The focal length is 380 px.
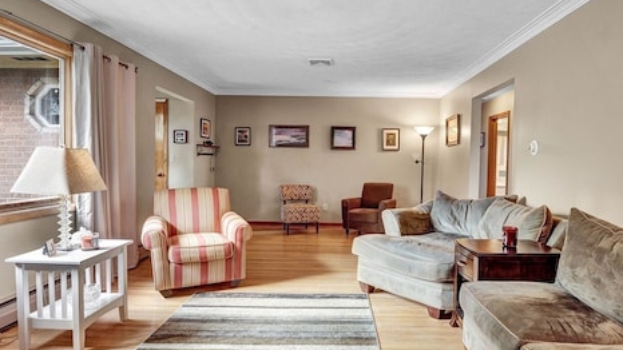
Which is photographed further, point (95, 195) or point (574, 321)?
point (95, 195)

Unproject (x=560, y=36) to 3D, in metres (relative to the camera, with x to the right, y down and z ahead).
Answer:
(1.85, -1.03, 2.65)

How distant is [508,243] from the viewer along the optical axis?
2316mm

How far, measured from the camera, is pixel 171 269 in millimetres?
3180

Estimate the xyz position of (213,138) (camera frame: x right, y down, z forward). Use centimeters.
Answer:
(-166, -64, 662)

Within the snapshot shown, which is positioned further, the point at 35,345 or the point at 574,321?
the point at 35,345

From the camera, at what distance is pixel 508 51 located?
138 inches

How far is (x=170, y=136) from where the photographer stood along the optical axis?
236 inches

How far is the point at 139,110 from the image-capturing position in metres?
4.24

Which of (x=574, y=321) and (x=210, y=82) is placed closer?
(x=574, y=321)

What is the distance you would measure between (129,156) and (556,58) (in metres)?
3.82

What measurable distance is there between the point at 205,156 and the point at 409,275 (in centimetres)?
430

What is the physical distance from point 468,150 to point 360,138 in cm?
217

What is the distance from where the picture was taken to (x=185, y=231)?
3705 millimetres

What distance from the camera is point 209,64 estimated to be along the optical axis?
4776 millimetres

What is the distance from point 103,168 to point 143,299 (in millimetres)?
1149

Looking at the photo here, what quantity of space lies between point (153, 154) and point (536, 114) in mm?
4031

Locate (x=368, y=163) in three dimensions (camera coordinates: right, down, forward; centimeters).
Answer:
(101, -20, 650)

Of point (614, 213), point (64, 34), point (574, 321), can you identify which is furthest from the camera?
point (64, 34)

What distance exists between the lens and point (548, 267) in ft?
7.18

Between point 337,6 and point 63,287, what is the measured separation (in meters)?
2.57

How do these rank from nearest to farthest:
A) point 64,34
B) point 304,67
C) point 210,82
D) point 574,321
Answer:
point 574,321 → point 64,34 → point 304,67 → point 210,82

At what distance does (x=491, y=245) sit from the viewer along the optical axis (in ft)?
7.99
